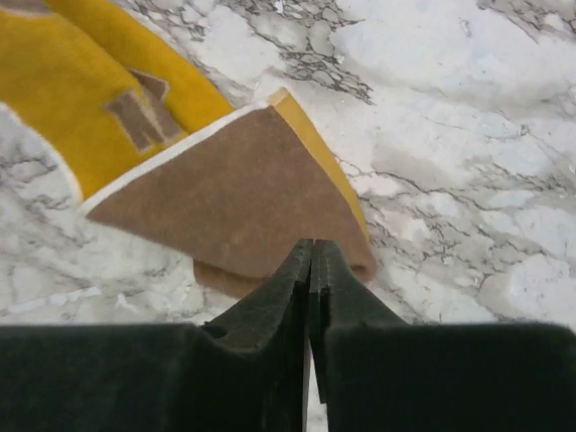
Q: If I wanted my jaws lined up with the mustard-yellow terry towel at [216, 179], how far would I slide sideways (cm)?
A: 6.4 cm to the left
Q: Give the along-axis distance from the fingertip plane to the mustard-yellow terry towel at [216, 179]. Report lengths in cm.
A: 9.1 cm
